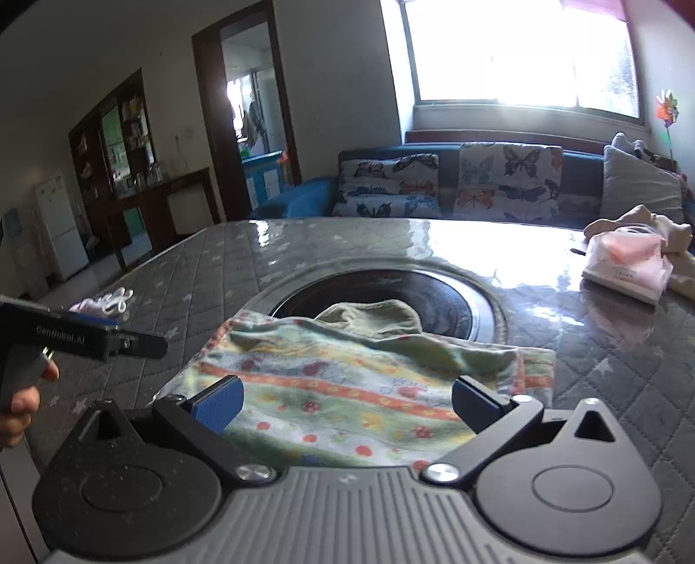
> Depth estimate for the spot at pixel 153,136, please. [feet] Just the number.
8.3
> The spot at pixel 572,335 or the spot at pixel 543,163: which one is nearer the camera?
spot at pixel 572,335
> From the camera's point of view, which is nearer: the spot at pixel 88,175 or the spot at pixel 463,166?
spot at pixel 463,166
